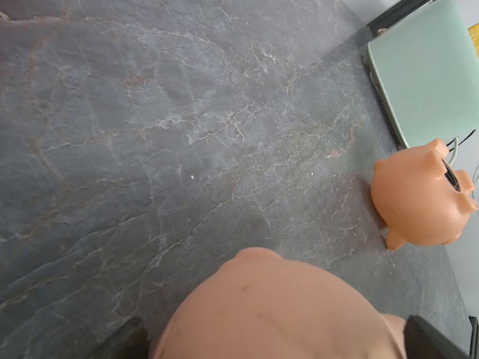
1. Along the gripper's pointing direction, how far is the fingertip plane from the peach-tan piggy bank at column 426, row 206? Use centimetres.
18.5 centimeters.
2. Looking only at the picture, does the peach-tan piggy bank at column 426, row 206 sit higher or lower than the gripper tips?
Higher.
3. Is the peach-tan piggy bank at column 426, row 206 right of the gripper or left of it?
Right.
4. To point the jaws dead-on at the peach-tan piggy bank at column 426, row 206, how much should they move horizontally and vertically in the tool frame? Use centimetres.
Right by 17.1 centimeters; down by 7.5 centimeters.
